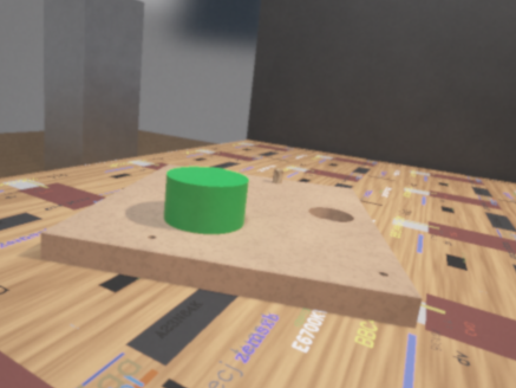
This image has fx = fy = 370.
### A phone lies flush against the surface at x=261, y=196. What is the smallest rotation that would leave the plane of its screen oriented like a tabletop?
0°

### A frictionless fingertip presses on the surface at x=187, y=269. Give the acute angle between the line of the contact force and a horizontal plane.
0°

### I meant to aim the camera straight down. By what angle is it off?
75°

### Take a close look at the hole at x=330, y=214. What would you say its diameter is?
35 millimetres

